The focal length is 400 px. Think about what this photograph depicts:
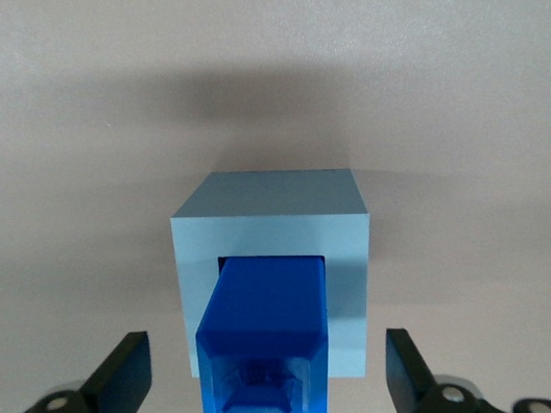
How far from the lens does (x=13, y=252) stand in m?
0.291

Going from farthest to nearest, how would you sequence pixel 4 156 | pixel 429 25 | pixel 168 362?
pixel 168 362, pixel 4 156, pixel 429 25

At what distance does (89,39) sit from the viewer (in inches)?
9.30

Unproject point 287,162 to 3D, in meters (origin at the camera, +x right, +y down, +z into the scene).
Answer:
(0.008, -0.028, 0.252)

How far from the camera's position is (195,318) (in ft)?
0.662

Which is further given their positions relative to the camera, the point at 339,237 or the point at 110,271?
the point at 110,271

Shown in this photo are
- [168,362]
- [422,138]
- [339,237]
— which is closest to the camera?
[339,237]

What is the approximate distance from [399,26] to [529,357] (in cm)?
25.2

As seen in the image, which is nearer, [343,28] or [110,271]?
[343,28]

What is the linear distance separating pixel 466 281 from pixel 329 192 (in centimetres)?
13.3

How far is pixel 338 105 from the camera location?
0.779 feet

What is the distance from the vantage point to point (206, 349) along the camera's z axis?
0.136 m

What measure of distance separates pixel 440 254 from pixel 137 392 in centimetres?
20.5

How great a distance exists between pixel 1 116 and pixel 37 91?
30 mm

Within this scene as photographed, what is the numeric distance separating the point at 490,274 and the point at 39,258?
313 mm

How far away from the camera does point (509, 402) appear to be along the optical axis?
0.302 meters

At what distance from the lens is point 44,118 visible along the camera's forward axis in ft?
0.838

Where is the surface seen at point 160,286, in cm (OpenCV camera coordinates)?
(-8.1, 5.6, 29.1)

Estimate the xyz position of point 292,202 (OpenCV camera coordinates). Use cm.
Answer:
(0.9, -0.2, 19.9)

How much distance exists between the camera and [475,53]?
22.1cm

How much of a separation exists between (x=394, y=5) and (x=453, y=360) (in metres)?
0.248

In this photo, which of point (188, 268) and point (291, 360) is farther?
point (188, 268)

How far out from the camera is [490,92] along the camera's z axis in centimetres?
22.7
